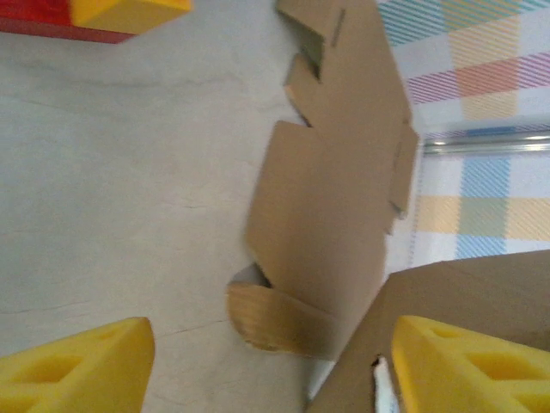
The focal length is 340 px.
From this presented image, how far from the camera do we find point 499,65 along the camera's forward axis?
1.768ft

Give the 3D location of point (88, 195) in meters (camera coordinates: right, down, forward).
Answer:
(-0.089, -0.006, 0.165)

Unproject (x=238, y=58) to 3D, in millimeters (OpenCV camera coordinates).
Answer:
(-23, -110, 248)

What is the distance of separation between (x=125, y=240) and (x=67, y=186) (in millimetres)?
41

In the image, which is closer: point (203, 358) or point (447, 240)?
point (203, 358)

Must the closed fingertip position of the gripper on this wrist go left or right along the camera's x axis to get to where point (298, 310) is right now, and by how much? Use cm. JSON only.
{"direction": "right", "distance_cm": 2.6}

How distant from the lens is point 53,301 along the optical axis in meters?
0.154

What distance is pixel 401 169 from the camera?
59.2 cm

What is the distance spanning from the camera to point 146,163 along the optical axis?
191 millimetres

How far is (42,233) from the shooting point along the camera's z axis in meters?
0.150

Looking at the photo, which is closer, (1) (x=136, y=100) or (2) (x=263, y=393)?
(1) (x=136, y=100)

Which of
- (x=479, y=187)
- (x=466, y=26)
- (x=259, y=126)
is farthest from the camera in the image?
(x=479, y=187)

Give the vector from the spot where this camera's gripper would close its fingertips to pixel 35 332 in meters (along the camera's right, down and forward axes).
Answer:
(-0.106, 0.021, 0.056)

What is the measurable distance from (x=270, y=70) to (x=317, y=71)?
7.6 centimetres

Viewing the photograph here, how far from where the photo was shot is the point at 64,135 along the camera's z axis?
6.11 inches

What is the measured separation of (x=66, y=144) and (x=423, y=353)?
6.48 inches

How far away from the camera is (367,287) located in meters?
0.490

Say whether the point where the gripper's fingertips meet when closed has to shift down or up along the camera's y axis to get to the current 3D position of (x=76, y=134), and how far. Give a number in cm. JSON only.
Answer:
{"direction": "up", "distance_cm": 7.0}

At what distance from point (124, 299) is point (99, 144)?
83 mm

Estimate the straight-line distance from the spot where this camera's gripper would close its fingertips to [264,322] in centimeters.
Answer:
19.6

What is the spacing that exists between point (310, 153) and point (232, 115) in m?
0.116

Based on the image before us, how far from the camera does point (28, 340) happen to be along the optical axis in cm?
14.7

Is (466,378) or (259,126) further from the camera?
(259,126)

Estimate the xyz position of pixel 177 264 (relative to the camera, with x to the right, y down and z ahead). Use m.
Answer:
(-0.058, 0.036, 0.212)

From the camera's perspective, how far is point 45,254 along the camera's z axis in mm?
151

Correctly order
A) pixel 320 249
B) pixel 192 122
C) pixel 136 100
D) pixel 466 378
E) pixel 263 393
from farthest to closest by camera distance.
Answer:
pixel 320 249 → pixel 263 393 → pixel 192 122 → pixel 136 100 → pixel 466 378

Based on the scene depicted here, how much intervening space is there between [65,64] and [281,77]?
0.181 m
